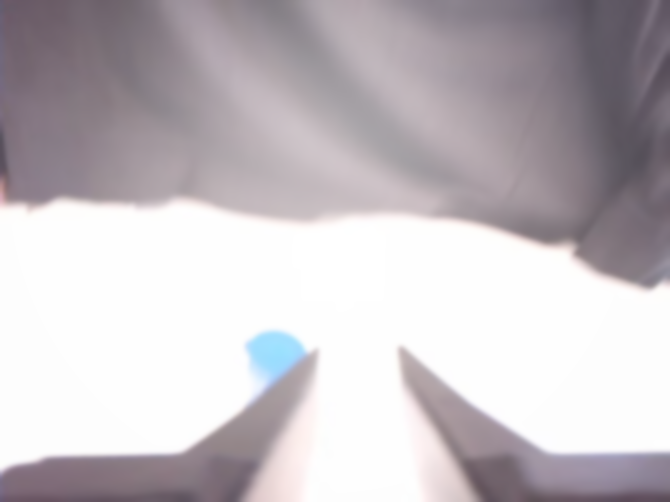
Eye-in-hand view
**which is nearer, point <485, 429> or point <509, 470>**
Should be point <509, 470>.

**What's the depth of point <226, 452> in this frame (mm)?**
79 millimetres or so.

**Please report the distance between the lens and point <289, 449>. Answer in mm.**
It's roughly 92 millimetres from the lens.

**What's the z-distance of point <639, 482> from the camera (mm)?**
Roughly 52 millimetres from the viewpoint.

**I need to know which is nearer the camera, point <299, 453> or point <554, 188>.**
Point <299, 453>, it seems.

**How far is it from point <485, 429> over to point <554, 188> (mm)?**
Best guess: 448 millimetres.

